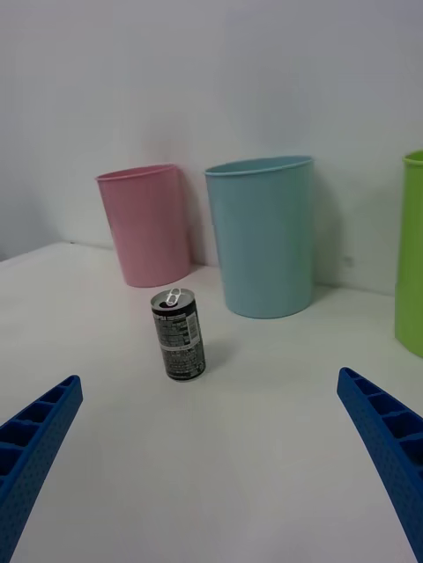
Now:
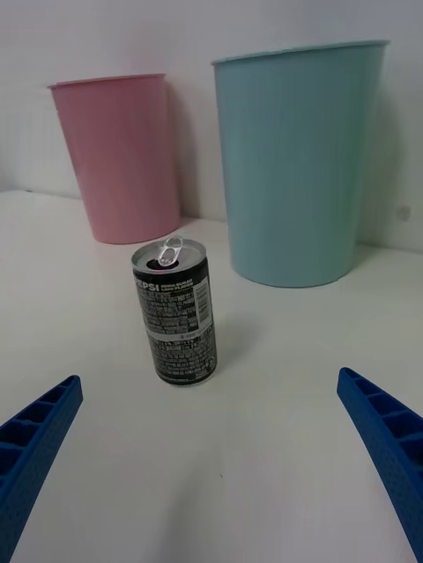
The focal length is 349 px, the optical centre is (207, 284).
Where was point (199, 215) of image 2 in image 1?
[205, 263]
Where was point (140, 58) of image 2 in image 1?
[159, 152]
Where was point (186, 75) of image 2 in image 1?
[192, 164]
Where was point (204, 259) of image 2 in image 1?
[193, 300]
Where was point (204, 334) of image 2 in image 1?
[194, 347]
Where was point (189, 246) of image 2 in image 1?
[184, 293]
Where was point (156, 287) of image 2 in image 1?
[164, 318]
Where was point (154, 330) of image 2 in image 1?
[164, 344]
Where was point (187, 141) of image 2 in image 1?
[194, 209]
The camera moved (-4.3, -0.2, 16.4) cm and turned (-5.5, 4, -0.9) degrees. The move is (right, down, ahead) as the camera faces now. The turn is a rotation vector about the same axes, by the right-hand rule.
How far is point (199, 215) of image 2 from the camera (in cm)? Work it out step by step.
Match in image 1: (205, 263)
Lens distortion: small
Without the rotation = (205, 263) rotated by (5.5, -4, 0.9) degrees = (181, 229)
Shift in x = 181 - 199 = -18 px
Pixels from centre = 181 - 207 = -26 px
Depth = (focal length * move right - pixels from centre * move ahead) / shift = (349 * (-4.3) - (-26) * 16.4) / (-18) = (-1500.7 - (-426.4)) / (-18) = -1074.3 / (-18) = 59.7 cm
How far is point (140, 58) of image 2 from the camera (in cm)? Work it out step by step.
Match in image 1: (159, 152)
Lens distortion: too large to triangulate
Depth: about 51.9 cm
